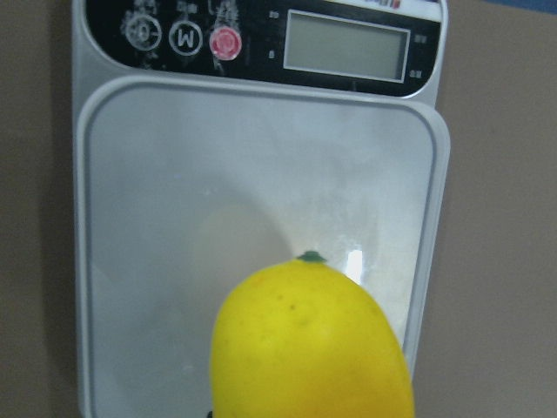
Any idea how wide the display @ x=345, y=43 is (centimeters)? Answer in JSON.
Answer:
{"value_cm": 2.1}
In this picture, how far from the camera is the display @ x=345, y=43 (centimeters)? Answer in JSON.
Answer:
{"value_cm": 15.8}
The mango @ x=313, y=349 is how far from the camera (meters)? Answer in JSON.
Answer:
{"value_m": 0.119}
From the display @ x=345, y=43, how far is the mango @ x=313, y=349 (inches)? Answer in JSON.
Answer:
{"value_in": 4.5}
